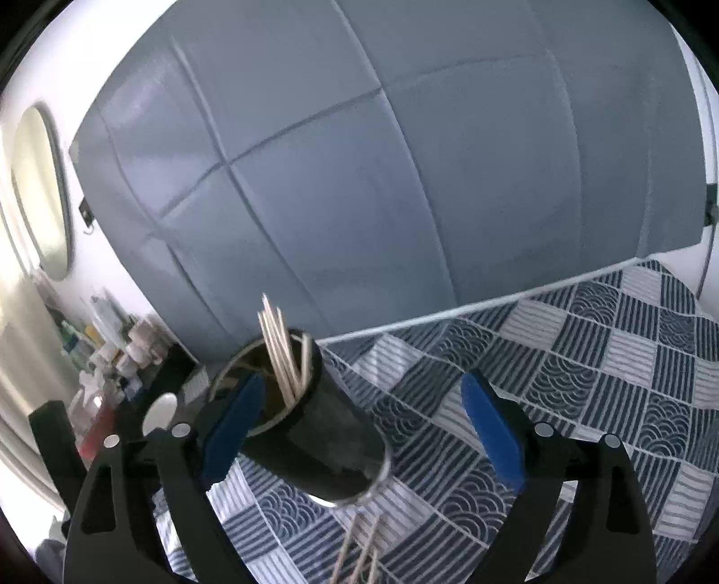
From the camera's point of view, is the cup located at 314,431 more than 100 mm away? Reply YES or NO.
YES

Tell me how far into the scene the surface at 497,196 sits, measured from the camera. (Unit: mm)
277 mm

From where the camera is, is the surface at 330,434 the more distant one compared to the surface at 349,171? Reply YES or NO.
NO

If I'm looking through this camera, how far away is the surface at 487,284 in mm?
353 mm

